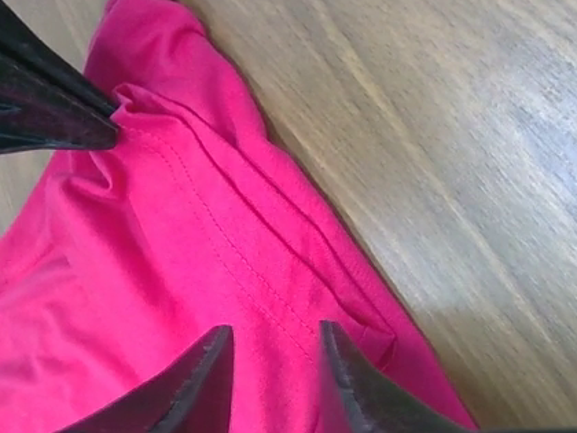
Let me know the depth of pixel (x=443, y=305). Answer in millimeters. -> Close to 156 mm.
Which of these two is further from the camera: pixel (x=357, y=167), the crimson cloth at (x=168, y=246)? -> It would be the crimson cloth at (x=168, y=246).
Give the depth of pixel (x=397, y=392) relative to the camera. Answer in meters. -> It's about 0.091 m away.
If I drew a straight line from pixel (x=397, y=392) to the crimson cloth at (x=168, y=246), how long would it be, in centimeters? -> roughly 13.7 cm
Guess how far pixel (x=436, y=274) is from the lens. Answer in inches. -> That's 6.2 in.
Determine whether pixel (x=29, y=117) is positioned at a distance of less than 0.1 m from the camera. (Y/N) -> N
